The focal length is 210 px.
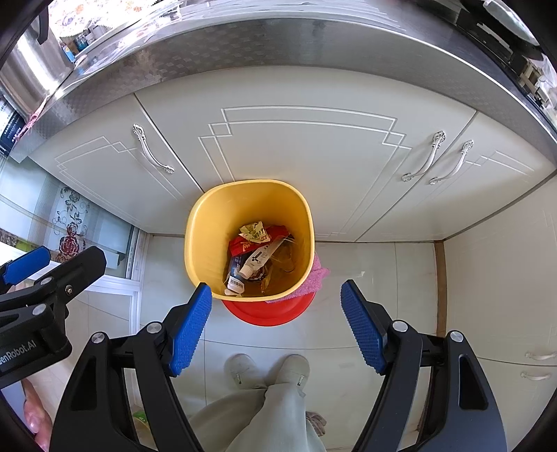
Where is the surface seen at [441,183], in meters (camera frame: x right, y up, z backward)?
(0.320, 0.090, -0.322)

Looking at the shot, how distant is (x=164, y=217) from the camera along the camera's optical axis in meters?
0.622

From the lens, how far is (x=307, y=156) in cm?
31.0

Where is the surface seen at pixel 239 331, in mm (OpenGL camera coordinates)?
(-149, -397, -749)

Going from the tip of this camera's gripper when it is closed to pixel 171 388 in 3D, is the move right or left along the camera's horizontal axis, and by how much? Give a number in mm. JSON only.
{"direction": "left", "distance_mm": 36}

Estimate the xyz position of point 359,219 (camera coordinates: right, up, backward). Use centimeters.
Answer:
(22.0, 2.4, -55.1)

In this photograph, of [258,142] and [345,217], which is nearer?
[258,142]

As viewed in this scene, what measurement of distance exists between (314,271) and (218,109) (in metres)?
0.448

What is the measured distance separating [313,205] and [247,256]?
20.1 centimetres

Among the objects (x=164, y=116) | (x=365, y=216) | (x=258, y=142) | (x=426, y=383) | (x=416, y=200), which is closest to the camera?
(x=164, y=116)

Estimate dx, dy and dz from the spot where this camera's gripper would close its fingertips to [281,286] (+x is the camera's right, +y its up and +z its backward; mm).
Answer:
(6, -86, -316)

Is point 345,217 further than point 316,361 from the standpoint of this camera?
No

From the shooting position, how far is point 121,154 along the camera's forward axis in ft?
0.960

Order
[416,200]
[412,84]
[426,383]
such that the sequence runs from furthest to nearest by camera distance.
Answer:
1. [426,383]
2. [416,200]
3. [412,84]

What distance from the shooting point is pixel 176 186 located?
16.58 inches

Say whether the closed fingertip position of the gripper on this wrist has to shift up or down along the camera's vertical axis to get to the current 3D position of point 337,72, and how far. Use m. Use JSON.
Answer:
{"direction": "up", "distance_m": 0.187}

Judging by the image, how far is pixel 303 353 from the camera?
708mm

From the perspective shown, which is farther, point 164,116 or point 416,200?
point 416,200

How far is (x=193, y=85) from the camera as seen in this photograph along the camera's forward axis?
18.1cm

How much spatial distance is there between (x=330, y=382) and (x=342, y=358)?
113 millimetres

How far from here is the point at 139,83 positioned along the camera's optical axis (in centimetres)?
14.8

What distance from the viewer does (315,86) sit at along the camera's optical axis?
18.3cm

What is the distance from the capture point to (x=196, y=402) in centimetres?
64.6

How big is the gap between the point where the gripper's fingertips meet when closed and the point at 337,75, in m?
0.198

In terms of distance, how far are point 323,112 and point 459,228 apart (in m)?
0.701

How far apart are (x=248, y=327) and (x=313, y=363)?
290 mm

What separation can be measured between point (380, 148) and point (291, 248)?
0.330 m
